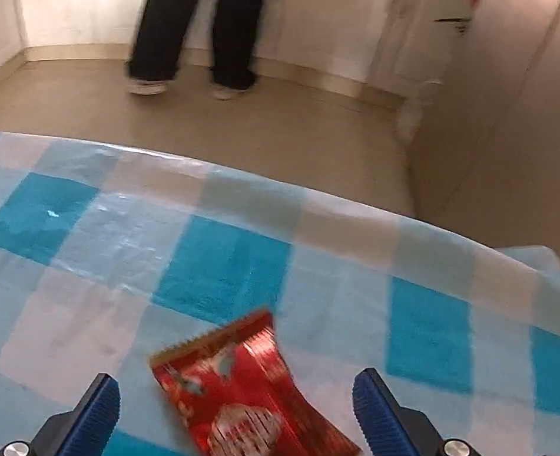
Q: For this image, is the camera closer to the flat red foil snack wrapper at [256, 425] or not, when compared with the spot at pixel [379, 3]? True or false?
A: true
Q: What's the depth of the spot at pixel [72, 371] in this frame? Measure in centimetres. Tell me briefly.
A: The spot at pixel [72, 371] sits 12.0 cm from the camera.
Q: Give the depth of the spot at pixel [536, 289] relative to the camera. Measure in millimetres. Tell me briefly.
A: The depth of the spot at pixel [536, 289] is 200 mm.
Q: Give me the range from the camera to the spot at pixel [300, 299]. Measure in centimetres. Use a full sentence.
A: The range from the camera to the spot at pixel [300, 299] is 16.6 cm.
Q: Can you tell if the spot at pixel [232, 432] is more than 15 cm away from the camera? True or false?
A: false
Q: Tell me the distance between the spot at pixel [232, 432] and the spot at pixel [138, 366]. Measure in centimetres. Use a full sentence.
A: The direct distance between the spot at pixel [232, 432] and the spot at pixel [138, 366] works out to 4.8 cm.
